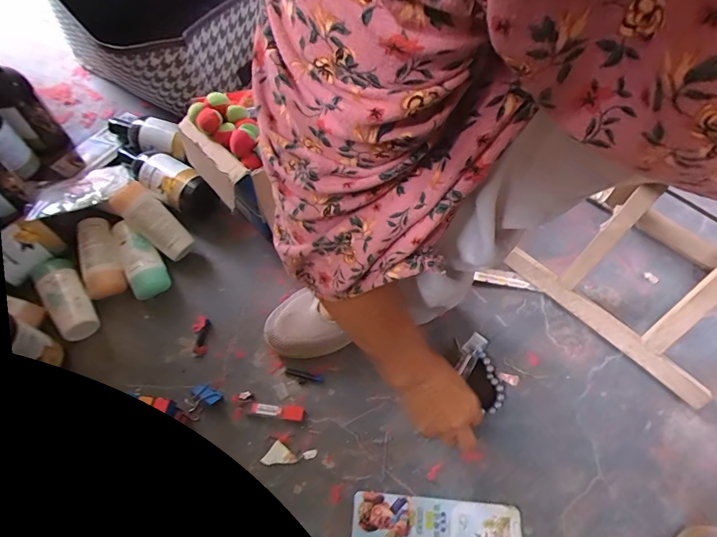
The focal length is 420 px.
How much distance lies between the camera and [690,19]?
9.8cm

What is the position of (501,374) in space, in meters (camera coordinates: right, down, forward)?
(0.181, 0.134, 0.530)

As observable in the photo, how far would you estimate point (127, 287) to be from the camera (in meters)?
0.551

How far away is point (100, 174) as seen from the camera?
1.970 feet

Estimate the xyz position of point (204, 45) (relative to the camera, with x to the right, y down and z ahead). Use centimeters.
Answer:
(-22.2, -32.3, 60.4)

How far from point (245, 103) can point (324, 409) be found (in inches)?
16.42

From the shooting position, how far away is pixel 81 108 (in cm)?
70.4

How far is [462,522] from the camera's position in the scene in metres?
0.446

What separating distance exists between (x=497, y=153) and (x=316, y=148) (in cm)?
8.4

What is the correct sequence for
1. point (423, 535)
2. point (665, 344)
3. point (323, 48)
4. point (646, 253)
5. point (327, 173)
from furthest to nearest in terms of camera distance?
point (646, 253)
point (665, 344)
point (423, 535)
point (327, 173)
point (323, 48)

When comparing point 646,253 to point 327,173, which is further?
point 646,253

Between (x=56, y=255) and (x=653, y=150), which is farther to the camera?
(x=56, y=255)

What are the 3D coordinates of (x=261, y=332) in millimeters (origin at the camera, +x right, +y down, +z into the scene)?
(-126, 83, 541)

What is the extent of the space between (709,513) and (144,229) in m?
0.748

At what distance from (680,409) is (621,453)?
10.2cm

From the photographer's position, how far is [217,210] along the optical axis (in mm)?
631

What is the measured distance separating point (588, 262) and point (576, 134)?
451 millimetres

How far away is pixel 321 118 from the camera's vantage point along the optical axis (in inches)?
6.97

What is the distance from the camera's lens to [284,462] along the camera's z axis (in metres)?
0.466

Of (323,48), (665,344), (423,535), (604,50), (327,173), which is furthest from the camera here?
(665,344)

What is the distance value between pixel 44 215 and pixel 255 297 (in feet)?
0.907

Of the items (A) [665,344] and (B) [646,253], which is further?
(B) [646,253]

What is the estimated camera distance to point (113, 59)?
1.818 feet
